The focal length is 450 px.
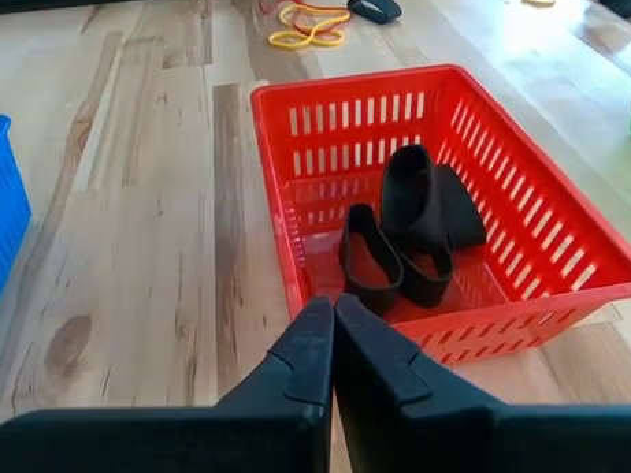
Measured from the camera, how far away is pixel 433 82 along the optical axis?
0.239m

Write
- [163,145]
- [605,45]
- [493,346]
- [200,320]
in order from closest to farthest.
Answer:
1. [493,346]
2. [200,320]
3. [163,145]
4. [605,45]

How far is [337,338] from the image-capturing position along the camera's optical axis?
0.280 feet

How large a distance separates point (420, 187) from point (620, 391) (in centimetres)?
11.1

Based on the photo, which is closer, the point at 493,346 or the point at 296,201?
the point at 493,346

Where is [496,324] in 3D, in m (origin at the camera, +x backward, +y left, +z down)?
(-0.140, -0.056, 0.027)

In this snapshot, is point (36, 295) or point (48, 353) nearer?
point (48, 353)

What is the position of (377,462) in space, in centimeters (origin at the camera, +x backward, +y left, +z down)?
(-6.8, -0.9, 3.5)

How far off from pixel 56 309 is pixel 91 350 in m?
0.032

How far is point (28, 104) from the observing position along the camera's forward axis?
0.334 meters

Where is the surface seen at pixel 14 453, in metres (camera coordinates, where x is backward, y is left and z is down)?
(-0.034, 0.024, 0.017)

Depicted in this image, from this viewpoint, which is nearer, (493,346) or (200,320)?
(493,346)

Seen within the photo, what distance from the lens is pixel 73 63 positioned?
38.1 centimetres

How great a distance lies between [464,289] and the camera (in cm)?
20.5

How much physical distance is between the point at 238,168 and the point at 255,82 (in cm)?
11.0

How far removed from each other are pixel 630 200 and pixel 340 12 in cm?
31.2

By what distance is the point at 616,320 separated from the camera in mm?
196

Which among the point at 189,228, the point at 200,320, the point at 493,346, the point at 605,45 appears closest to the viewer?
the point at 493,346

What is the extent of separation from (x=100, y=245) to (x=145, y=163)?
7.1 cm

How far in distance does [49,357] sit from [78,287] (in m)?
0.038

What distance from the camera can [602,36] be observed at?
15.29 inches

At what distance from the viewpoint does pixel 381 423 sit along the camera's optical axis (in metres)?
0.066

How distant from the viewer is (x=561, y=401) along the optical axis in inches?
6.77
